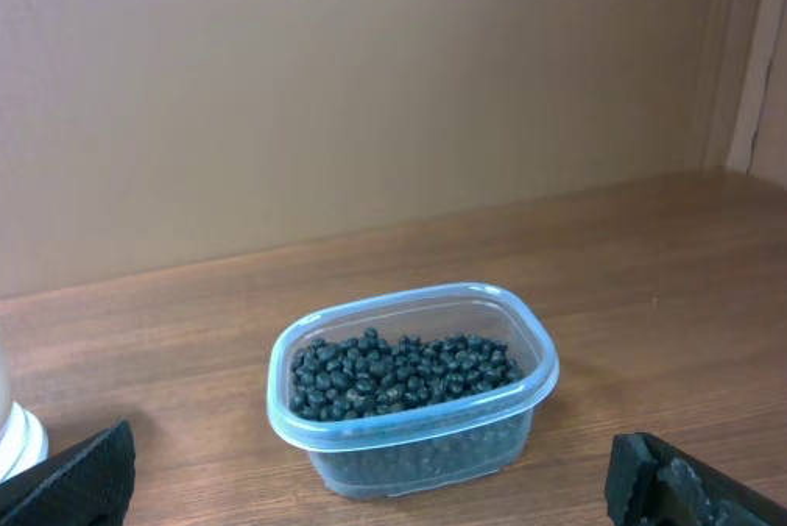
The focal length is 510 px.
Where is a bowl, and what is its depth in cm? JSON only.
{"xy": [424, 448], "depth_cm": 26.0}
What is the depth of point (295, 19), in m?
0.515
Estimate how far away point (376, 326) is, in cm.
33.9
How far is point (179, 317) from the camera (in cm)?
50.6
